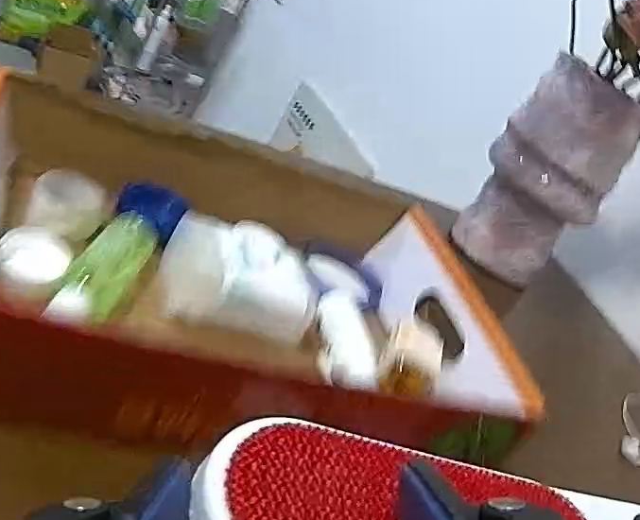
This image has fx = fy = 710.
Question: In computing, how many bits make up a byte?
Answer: Eight bits

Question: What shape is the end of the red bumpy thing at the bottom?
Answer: Rounded

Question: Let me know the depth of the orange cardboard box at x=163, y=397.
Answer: roughly 29.6 cm

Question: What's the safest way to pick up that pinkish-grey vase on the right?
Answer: Grip it gently but firmly around its narrower middle and keep it upright so the stems don't fall out.

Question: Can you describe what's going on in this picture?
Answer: The view is tilted and a bit blurry, looking over a tabletop with an open container holding an assortment of bottles and jars. A vase with dark stems stands to the right against a pale wall, and more clutter is visible at the top left. In the foreground there's a red textured object with a white rim, near the dark parts of a gripper.

